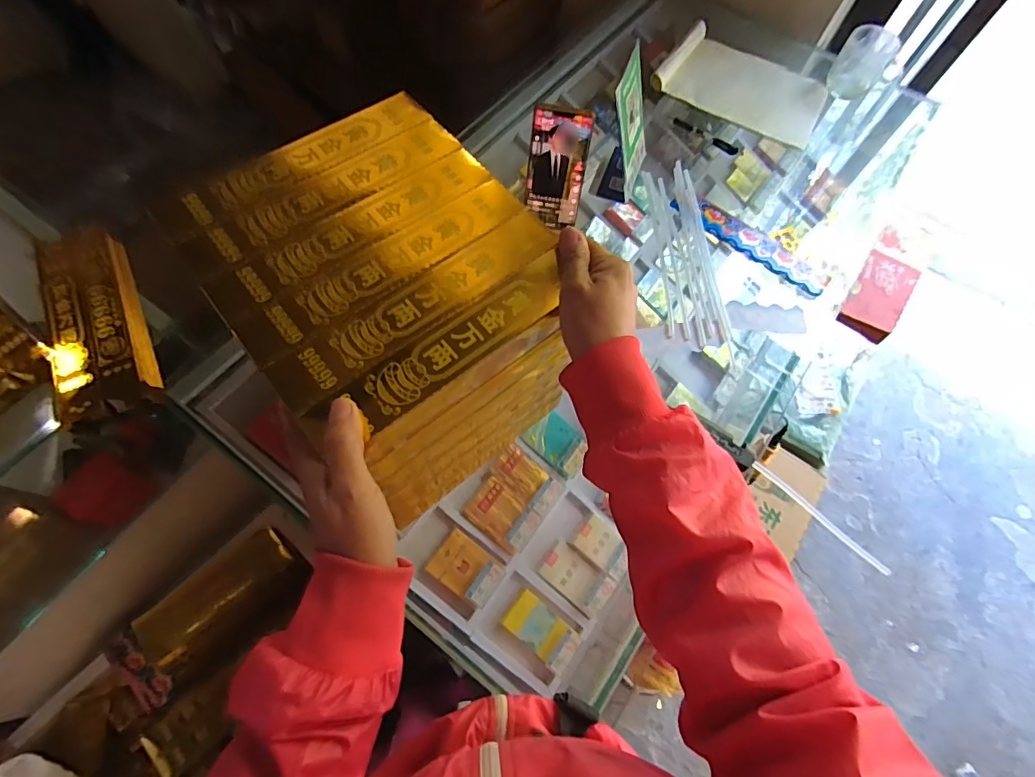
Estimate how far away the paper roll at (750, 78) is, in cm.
84.2
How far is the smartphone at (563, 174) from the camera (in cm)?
63.4
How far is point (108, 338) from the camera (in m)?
0.558
